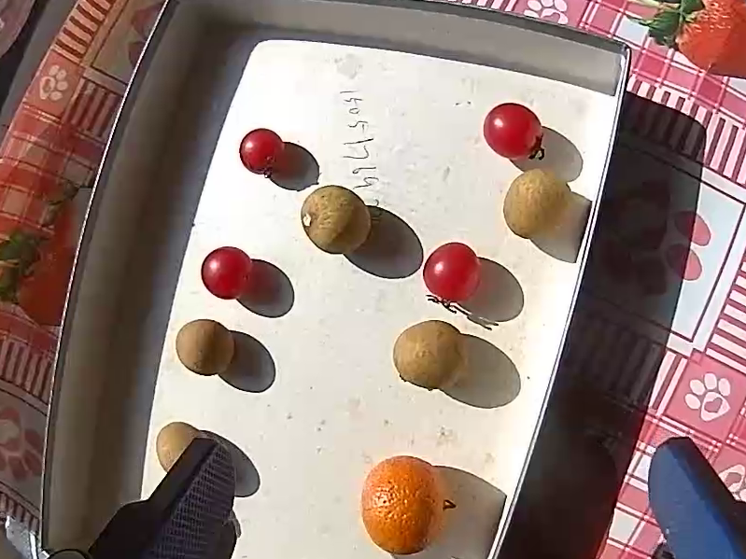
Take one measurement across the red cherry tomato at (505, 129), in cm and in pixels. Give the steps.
True size ≈ 2.2 cm
Edge pixels: (484, 126), (542, 135)
Apparent size = sqrt((542 - 484)^2 + (135 - 126)^2) = 59 px
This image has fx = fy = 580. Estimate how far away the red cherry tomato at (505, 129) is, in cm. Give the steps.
Distance from the camera = focal length * true size / apparent size = 580 * 2.2 / 59 = 21.6 cm
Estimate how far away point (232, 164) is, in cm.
24.7
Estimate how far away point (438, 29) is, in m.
0.220
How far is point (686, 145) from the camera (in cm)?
21.7
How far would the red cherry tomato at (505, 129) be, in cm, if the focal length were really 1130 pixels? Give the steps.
Distance from the camera = focal length * true size / apparent size = 1130 * 2.2 / 59 = 42.1 cm
